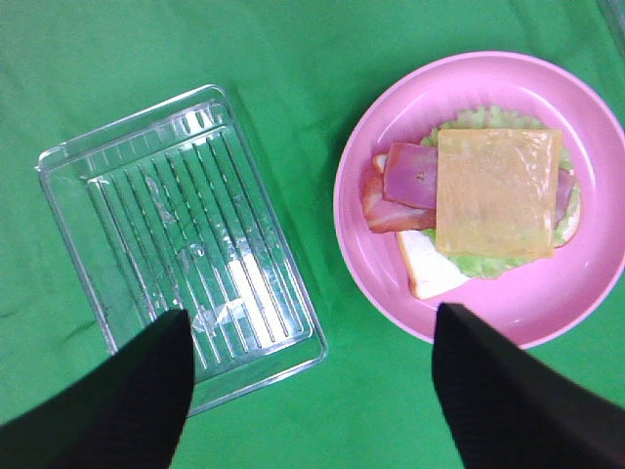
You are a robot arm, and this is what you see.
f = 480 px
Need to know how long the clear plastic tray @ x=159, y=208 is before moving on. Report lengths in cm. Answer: 22.6
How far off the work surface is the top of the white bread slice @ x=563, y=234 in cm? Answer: 2.9
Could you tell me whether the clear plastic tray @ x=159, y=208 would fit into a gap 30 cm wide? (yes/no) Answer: Yes
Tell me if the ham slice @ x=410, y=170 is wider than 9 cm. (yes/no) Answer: No
